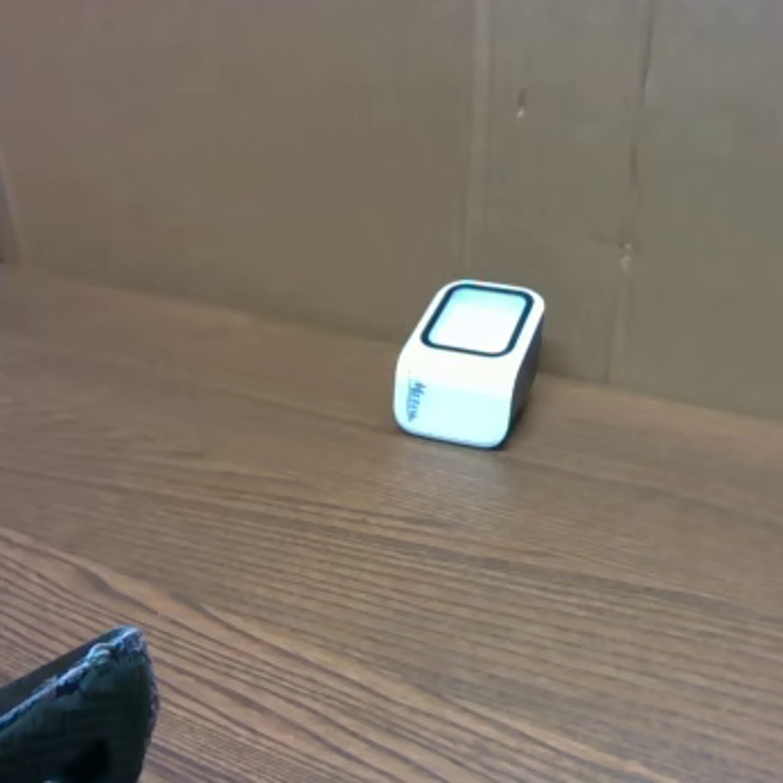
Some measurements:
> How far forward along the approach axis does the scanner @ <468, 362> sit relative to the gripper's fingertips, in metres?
Approx. 0.421 metres.
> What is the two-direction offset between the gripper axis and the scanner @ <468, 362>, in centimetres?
It's 2.8 centimetres to the left and 12.3 centimetres down in the gripper's frame.
